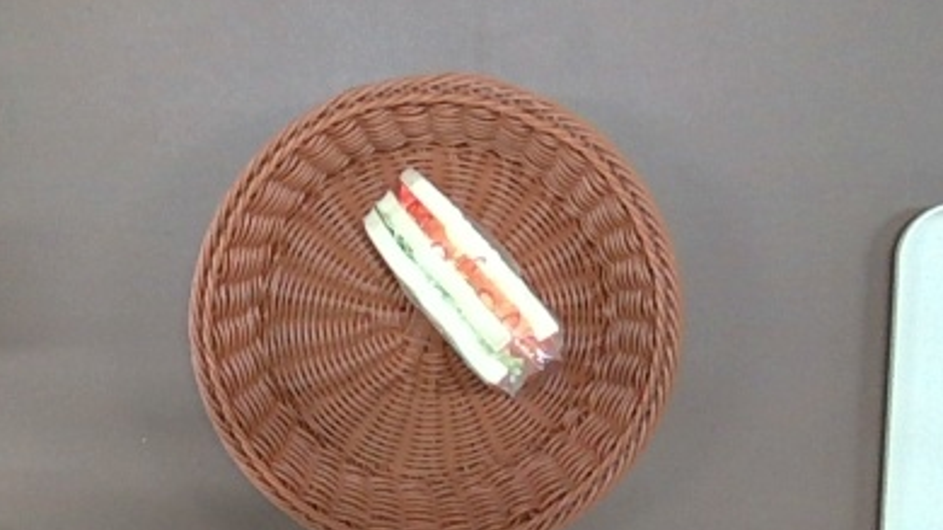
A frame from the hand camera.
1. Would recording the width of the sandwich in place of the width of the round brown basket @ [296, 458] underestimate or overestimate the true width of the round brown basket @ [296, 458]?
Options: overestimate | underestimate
underestimate
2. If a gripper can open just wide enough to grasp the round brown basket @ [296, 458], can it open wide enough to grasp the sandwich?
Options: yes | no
yes
